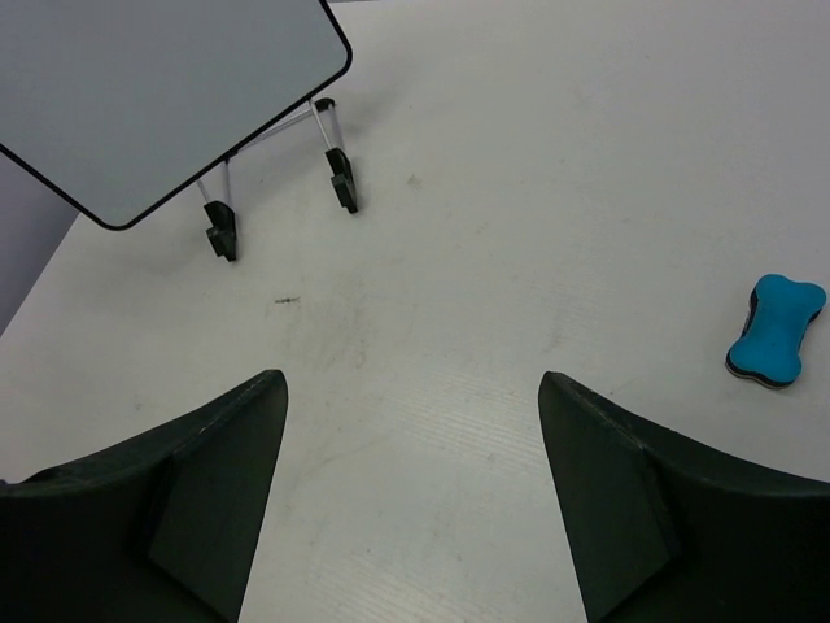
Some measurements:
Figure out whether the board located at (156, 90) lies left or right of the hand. left
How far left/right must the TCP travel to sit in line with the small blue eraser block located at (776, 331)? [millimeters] right by 232
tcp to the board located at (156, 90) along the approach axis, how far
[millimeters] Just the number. 345
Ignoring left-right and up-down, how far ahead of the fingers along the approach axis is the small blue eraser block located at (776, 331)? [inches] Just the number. 4.4
